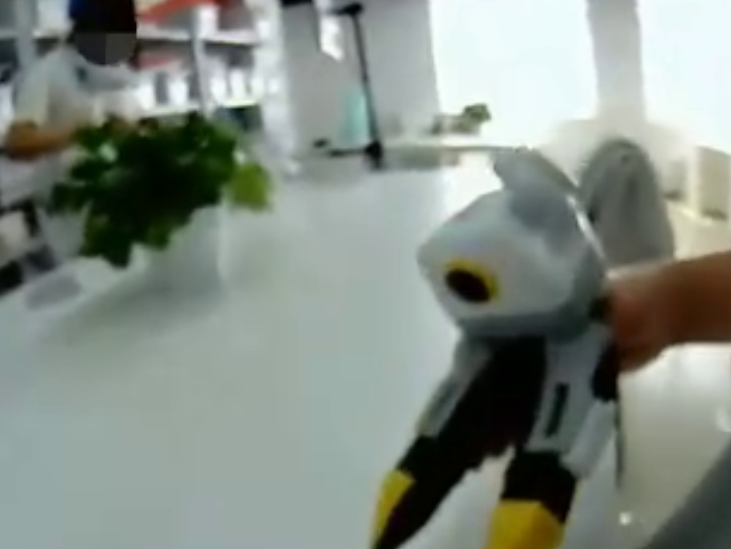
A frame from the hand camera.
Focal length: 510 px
Point x=264, y=128 — depth in centimetres?
Close to 431.6 cm.
How far off is point x=729, y=538 from whoever took this picture in centimetres?
It's roughly 18.2 cm from the lens.
What depth does the camera see point x=291, y=533 at in centimetres?
That's 28.8 cm.
What is the depth value of point x=662, y=538 in centimetres?
The depth is 22.1 cm.
How far into the scene is point x=617, y=82, counting from the camera in centimetres?
Around 446.5 cm.
Which lies at a shorter distance from the camera: point x=725, y=499 or point x=29, y=8?
Point x=725, y=499, it seems.
